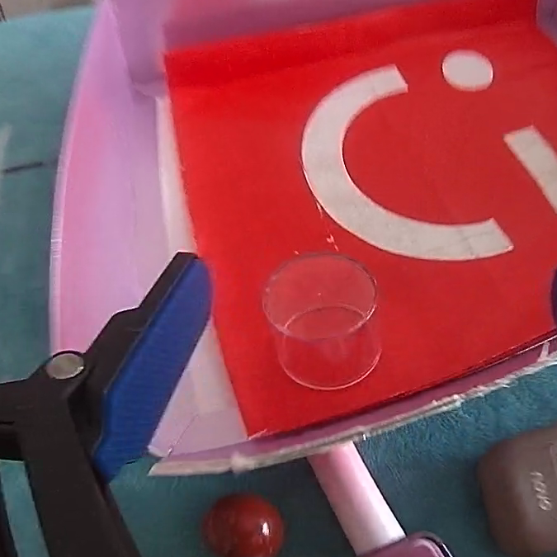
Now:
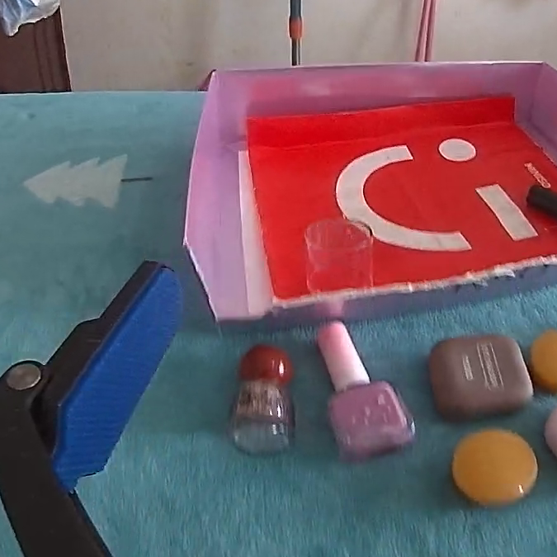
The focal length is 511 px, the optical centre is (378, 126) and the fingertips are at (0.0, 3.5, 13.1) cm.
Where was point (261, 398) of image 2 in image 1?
out of view
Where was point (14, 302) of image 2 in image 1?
out of view
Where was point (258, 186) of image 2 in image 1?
[187, 160]
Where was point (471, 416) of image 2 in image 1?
[548, 550]
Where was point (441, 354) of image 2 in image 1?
[500, 467]
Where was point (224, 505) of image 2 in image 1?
out of view
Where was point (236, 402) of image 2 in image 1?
out of view
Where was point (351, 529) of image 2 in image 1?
out of view
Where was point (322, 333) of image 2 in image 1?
[322, 464]
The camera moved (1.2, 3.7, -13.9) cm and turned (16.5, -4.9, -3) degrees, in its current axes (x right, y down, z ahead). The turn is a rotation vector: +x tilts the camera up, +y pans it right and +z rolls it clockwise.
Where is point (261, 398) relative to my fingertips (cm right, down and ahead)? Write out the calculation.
In image 1: out of view, so can't triangulate
Estimated depth ≈ 19.4 cm
Right of the camera ≈ -5.1 cm
Down from the camera ≈ 11.8 cm
Offset = (right, down, depth) − fingertips = (-5.1, 11.8, 19.4) − (0.0, 3.5, 13.1) = (-5.1, 8.3, 6.3) cm
Between the fingers? no
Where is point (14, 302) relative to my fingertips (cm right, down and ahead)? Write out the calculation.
In image 1: out of view, so can't triangulate
Estimated depth ≈ 24.0 cm
Right of the camera ≈ -22.3 cm
Down from the camera ≈ 10.8 cm
Offset = (right, down, depth) − fingertips = (-22.3, 10.8, 24.0) − (0.0, 3.5, 13.1) = (-22.3, 7.3, 10.9) cm
Between the fingers? no
